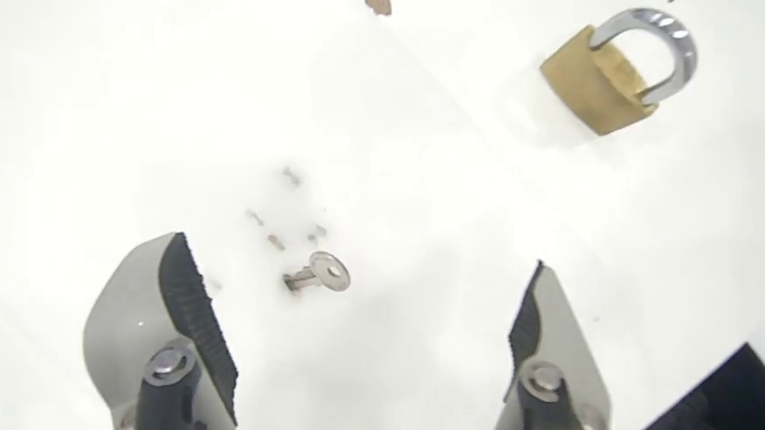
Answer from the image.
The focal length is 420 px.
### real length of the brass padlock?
It measures roughly 2.3 in.

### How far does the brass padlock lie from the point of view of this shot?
It's roughly 6.7 in from the lens.

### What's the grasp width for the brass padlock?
Looks like 1.6 in.

